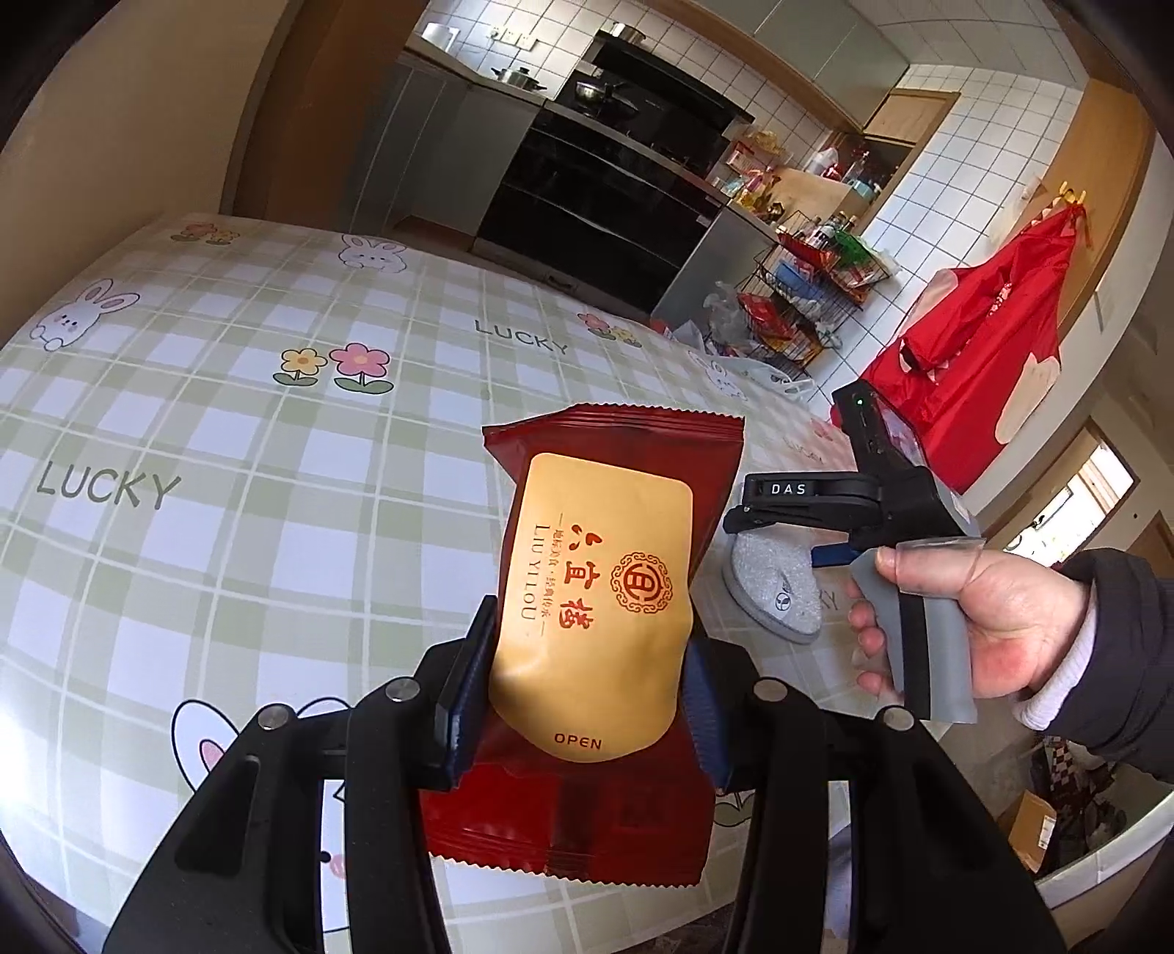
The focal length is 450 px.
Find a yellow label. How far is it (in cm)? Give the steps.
Position in the image: (596, 614)
Edges: (504, 597), (689, 630)
Span in the image = √((689 − 504)² + (630 − 597)²) = 188 px
Physical span ≈ 4.3 cm
Depth = focal length × physical span ÷ span in the image = 450 × 4.3 ÷ 188 = 10.3 cm
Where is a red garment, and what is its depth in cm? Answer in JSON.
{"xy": [947, 362], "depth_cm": 77.9}
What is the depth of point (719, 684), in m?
0.079
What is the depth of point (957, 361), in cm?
72.9
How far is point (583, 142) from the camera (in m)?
1.482
